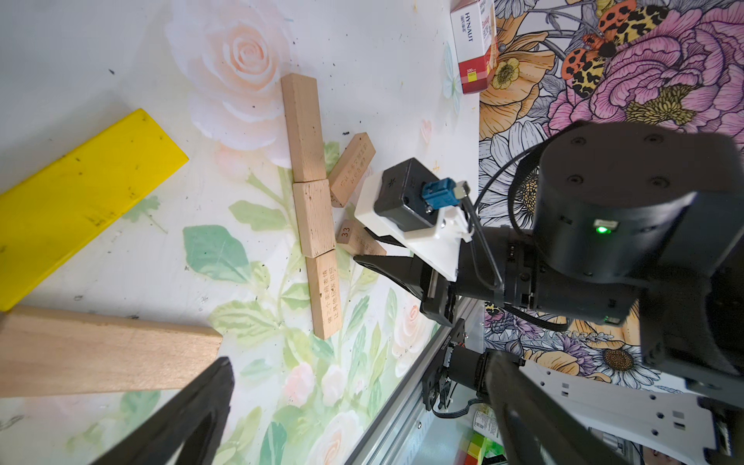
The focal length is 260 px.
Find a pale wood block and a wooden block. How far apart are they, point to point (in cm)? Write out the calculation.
Pale wood block: at (321, 265), depth ~ 22.8 cm
Wooden block: at (66, 352), depth ~ 11.3 cm
Offset in the image plane ~ 9.4 cm
Depth offset = 22.8 - 11.3 = 11.5 cm
Distance = sqrt(offset in the image plane**2 + depth offset**2) = sqrt(9.4**2 + 11.5**2) = 14.9 cm
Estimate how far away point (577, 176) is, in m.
0.130
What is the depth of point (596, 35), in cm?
52.1
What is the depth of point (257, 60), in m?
0.185
